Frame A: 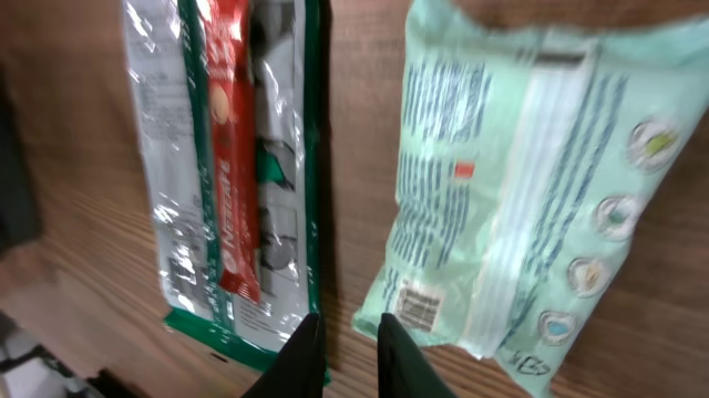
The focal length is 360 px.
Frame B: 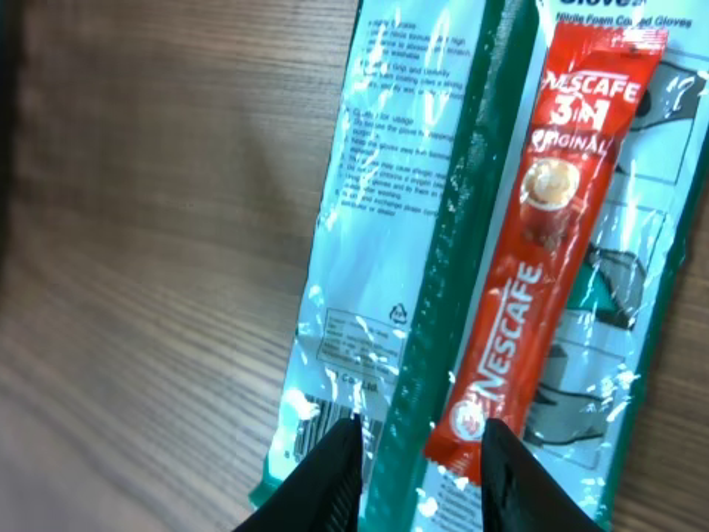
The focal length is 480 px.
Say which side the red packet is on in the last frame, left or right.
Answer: Right
